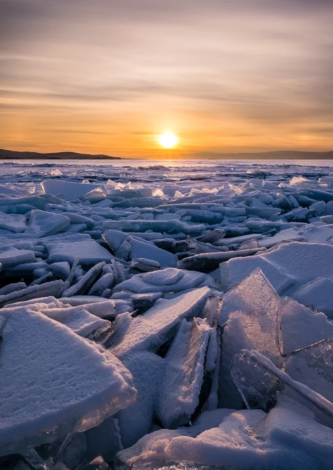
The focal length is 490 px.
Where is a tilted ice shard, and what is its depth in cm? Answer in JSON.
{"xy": [249, 328], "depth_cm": 227.5}
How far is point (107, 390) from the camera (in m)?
1.83
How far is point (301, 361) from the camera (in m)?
2.05
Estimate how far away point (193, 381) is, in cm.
201.0
